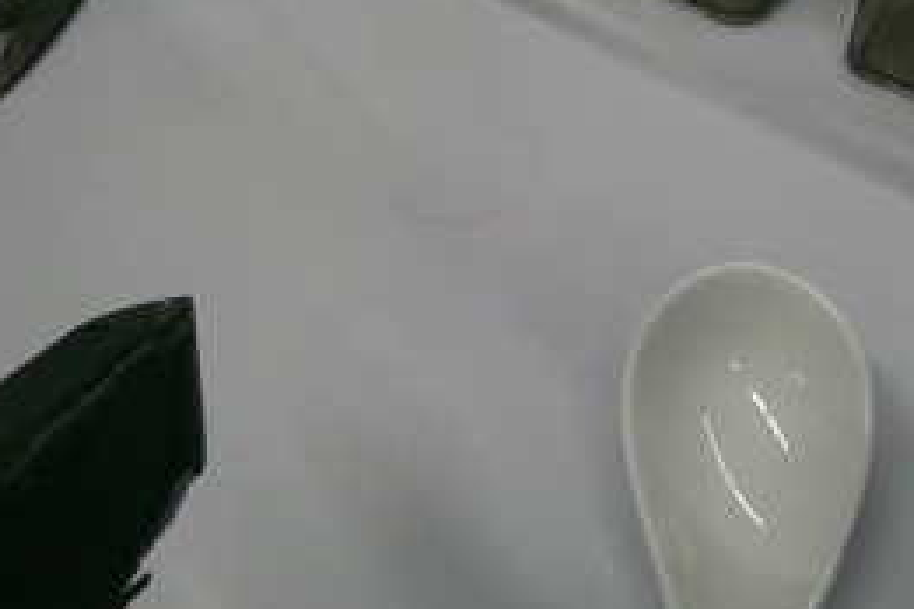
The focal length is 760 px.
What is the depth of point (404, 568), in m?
0.139
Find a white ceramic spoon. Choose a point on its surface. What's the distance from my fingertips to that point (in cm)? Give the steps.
Where the fingertips would meet: pixel (546, 310), depth: about 11.2 cm
White ceramic spoon: pixel (751, 442), depth: about 14.0 cm
Ahead = object depth - fingertip depth = 14.0 - 11.2 = 2.8 cm
Right of the fingertips: about 4.0 cm
Down from the fingertips: about 2.6 cm
Distance = sqrt(ahead^2 + right^2 + down^2) = sqrt(2.8^2 + 4.0^2 + 2.6^2) = 5.5 cm
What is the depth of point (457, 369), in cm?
16.4
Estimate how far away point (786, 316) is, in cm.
14.0
